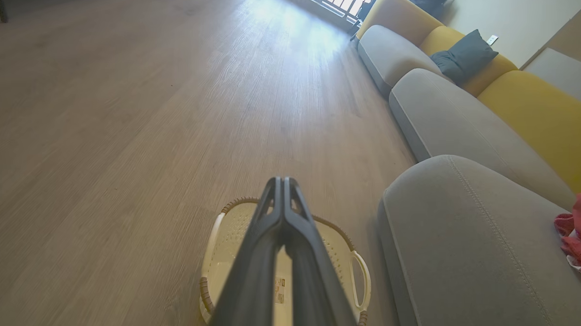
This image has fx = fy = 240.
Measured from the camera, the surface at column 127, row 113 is 68 cm away.
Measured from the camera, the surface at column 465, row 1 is 243 cm away.
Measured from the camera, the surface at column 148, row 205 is 54 cm away.
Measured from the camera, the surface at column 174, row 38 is 108 cm away.
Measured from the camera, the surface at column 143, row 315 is 41 cm away.
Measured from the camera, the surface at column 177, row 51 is 102 cm away.
